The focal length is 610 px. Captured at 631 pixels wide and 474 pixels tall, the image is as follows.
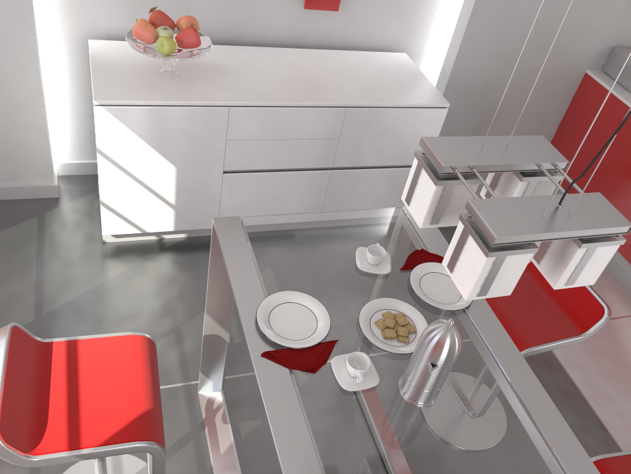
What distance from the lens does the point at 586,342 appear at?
333cm

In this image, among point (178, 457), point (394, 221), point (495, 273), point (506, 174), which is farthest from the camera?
point (178, 457)

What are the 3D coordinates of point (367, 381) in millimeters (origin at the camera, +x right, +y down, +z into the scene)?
(139, 386, 1620)

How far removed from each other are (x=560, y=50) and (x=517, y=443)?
9.98 ft

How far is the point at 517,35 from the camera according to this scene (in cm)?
367

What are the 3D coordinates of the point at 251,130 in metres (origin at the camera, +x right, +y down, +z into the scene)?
(-0.32, -0.52, 3.00)

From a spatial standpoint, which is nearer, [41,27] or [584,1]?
[41,27]

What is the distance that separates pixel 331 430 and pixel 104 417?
661 millimetres

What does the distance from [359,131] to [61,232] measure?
1676mm

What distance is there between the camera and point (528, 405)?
5.46 feet

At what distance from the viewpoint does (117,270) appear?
3127 millimetres

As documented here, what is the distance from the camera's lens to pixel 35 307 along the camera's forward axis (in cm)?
286

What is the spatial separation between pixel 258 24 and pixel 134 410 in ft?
7.67

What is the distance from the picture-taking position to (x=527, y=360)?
3149 mm

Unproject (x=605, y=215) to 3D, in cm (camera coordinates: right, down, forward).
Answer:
(53, -4, 110)

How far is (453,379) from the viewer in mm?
1689

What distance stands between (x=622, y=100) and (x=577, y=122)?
39 cm

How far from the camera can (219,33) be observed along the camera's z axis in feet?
10.9

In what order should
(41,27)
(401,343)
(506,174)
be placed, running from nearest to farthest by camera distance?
1. (506,174)
2. (401,343)
3. (41,27)

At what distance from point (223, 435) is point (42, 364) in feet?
3.05

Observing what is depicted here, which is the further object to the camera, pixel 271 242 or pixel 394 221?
pixel 394 221

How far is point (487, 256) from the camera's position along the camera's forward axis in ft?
3.34

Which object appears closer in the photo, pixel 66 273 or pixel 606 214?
pixel 606 214
